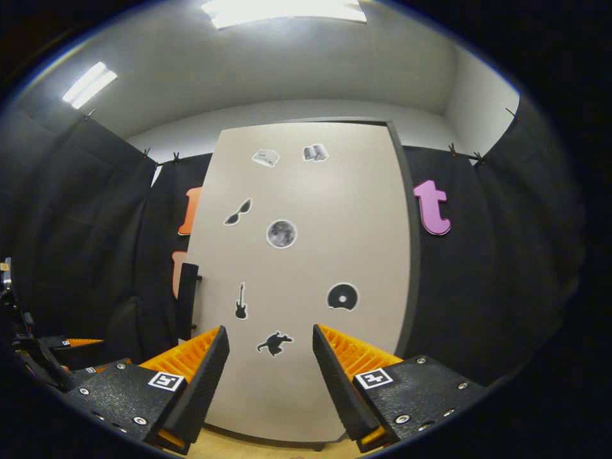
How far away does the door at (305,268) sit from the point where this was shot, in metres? Roughly 0.279 metres from the viewpoint.
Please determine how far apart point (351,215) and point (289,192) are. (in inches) It's about 4.1 inches.
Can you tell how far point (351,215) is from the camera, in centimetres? I'd estimate 29.7 centimetres.
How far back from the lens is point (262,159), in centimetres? 34.9 centimetres, roughly.
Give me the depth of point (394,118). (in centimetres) About 153.0 centimetres from the camera.
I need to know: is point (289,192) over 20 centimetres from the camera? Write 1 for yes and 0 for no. 1
